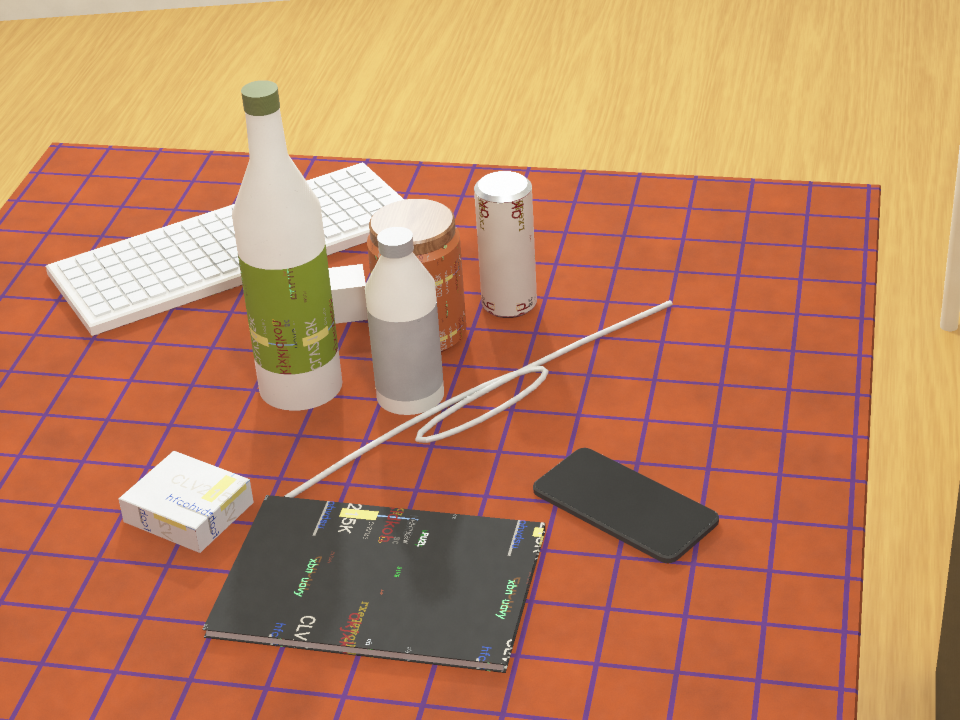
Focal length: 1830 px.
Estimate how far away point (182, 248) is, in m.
1.842
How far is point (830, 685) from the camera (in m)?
1.334
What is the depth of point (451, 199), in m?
1.924
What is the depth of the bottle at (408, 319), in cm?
156.5
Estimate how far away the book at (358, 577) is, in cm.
148.1
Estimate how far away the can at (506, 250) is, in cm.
175.5
